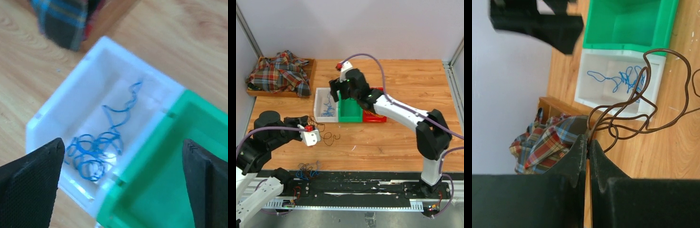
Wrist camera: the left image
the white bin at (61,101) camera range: 11 inches
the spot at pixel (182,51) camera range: 14 inches
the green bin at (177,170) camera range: 12 inches
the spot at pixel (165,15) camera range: 15 inches
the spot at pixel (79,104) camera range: 13 inches
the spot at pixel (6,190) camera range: 3 inches
